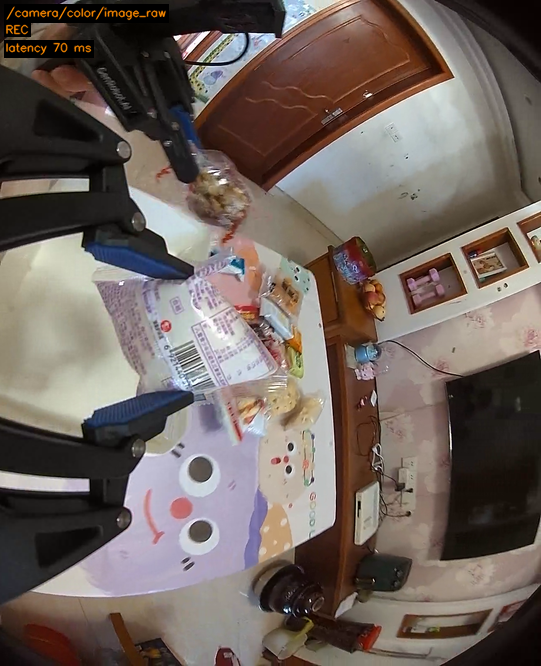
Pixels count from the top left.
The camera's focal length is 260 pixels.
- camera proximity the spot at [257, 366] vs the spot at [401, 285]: spot at [257, 366]
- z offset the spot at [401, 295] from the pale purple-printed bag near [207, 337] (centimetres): 125.5
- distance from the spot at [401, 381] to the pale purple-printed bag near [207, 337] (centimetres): 156.4
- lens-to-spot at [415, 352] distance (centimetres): 131.7
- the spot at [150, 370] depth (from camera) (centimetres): 10.8
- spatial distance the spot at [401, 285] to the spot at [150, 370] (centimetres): 162.3
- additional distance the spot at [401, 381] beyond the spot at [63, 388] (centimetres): 111.1
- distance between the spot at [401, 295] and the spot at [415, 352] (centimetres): 35.9
